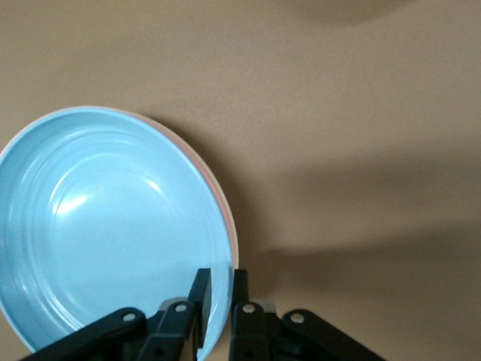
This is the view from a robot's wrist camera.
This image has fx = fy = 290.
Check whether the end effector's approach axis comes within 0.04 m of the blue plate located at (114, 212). nope
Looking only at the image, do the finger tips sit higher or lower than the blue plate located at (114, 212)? The finger tips are lower in the image.
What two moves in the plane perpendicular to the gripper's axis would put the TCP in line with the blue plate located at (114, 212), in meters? Move 0.087 m to the left and 0.029 m up.
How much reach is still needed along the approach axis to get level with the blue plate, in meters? It's 0.063 m.
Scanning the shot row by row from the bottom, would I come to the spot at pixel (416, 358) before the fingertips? Yep.
